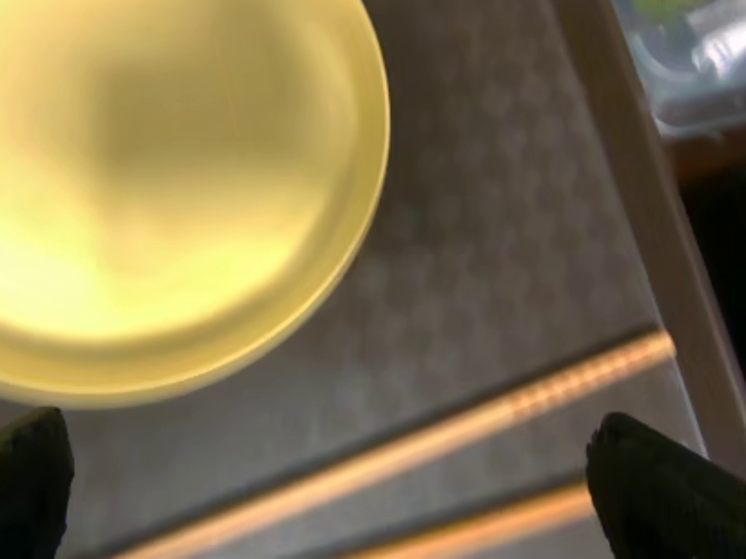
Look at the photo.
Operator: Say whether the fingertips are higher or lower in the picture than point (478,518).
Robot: higher
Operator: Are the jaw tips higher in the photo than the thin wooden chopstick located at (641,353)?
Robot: no
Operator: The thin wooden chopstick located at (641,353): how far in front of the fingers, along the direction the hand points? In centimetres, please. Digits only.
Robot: 11.6
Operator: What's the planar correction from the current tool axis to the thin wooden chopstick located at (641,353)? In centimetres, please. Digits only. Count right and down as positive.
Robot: (12.2, 7.1)
